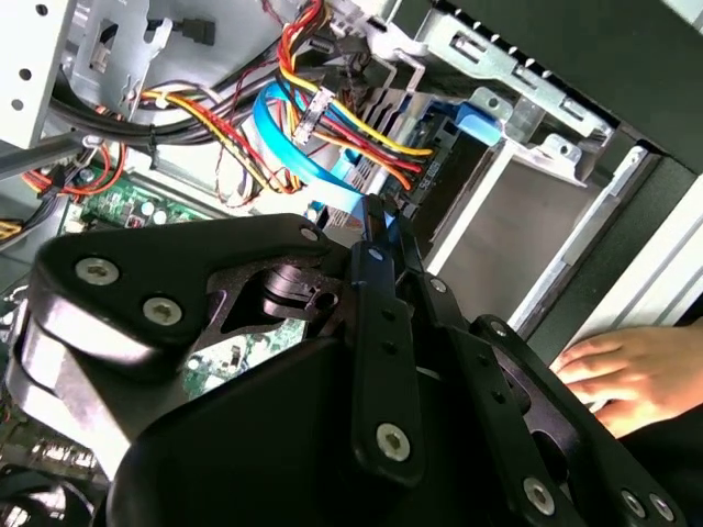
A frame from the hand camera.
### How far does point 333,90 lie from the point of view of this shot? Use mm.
233 millimeters.

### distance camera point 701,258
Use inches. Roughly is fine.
15 inches.

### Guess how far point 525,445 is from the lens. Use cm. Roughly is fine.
8 centimeters.

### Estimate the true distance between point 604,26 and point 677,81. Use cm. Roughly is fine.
4 centimeters.

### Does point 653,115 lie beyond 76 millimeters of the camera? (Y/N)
Y.

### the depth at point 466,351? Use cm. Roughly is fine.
9 centimeters.

